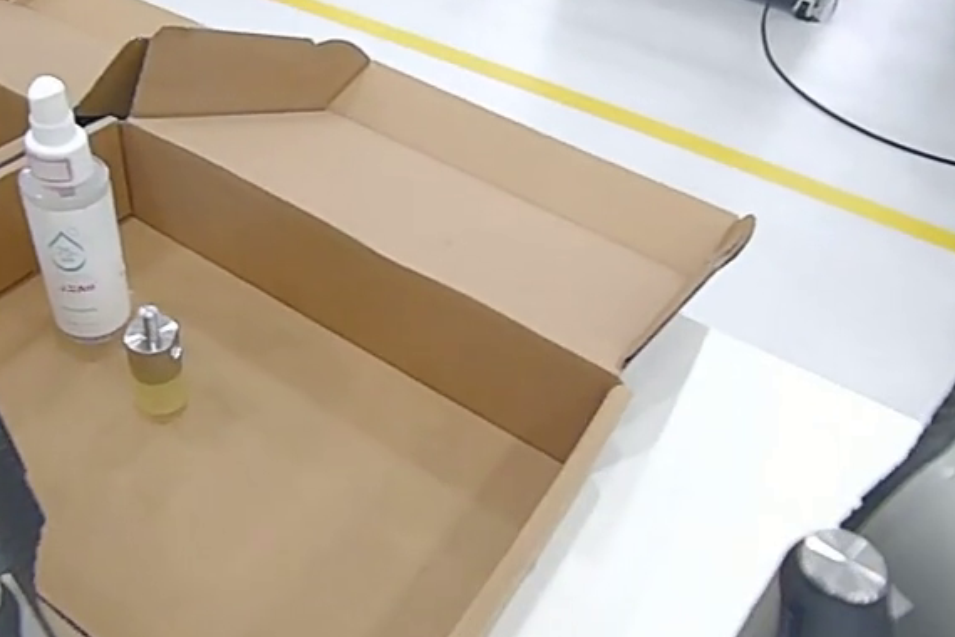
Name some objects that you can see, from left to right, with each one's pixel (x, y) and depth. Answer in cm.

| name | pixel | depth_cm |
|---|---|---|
| white spray bottle | [66, 190] | 36.3 |
| small glass bottle | [151, 339] | 37.3 |

